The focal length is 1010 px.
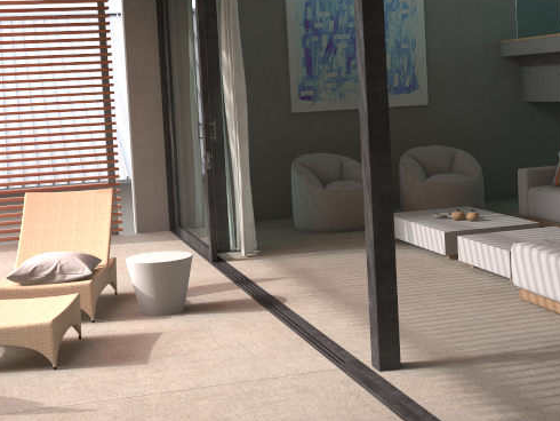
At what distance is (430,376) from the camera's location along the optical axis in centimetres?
527

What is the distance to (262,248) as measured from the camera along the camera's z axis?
974 centimetres

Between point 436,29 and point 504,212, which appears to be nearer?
point 504,212

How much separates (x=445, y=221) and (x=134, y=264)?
3.24 metres

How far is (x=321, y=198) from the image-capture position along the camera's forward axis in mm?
10482

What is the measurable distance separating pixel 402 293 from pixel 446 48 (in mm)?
5586

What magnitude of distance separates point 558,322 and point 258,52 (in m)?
6.22

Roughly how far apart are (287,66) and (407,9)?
5.38 ft

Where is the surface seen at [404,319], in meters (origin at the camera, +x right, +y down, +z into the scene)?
(0.80, 0.70, 6.55)

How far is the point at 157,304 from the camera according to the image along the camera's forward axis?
7.14m

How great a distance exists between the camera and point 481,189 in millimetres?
10905

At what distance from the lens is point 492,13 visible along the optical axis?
40.3 ft

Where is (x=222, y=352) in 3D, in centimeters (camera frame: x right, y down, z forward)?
(-34, 84, 607)

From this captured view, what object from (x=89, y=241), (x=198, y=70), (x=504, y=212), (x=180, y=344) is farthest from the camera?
(x=504, y=212)

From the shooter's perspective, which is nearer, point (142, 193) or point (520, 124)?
point (142, 193)

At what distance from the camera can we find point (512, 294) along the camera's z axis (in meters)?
7.10

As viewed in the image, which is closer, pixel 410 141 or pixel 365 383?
pixel 365 383

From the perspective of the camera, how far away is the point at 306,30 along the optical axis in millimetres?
11675

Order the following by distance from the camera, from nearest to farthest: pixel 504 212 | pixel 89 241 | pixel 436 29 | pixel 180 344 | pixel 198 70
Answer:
1. pixel 180 344
2. pixel 89 241
3. pixel 198 70
4. pixel 504 212
5. pixel 436 29

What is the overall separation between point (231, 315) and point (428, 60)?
6060 mm

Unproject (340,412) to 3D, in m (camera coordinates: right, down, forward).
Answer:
(0.29, 0.95, 4.86)

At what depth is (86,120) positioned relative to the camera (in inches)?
613

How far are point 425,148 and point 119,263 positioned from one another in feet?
12.6
